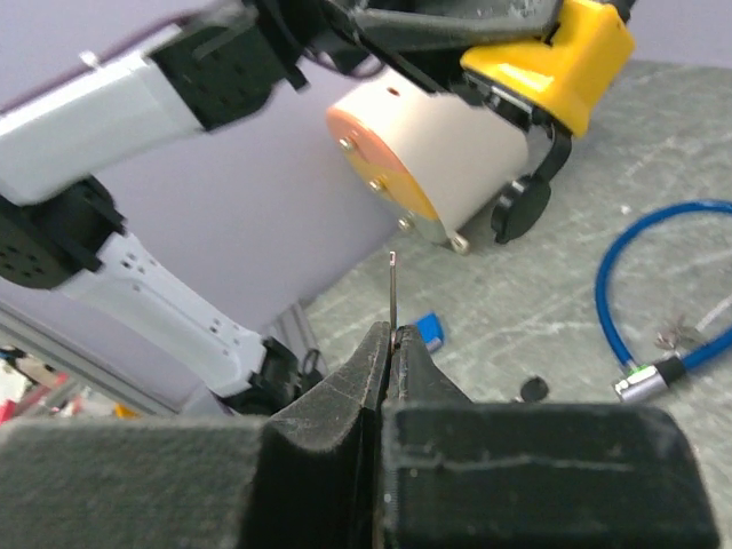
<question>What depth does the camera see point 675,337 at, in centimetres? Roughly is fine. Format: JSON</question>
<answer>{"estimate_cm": 44}</answer>
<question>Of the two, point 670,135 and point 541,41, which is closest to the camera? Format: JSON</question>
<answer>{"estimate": "point 541,41"}</answer>
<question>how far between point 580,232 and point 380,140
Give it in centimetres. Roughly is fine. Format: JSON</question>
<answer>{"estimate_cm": 28}</answer>
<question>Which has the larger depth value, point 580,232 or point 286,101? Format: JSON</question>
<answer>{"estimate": "point 286,101"}</answer>
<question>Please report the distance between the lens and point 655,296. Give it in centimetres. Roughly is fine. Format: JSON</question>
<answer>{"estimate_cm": 48}</answer>
